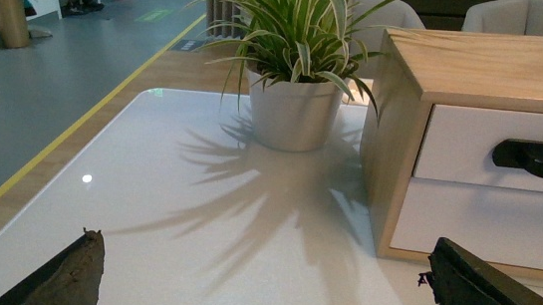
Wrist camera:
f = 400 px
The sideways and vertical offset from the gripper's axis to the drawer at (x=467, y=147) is 218 millimeters to the right and 103 millimeters down.
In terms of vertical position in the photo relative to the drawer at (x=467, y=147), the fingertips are further down.
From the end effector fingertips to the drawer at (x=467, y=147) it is 349 millimeters.
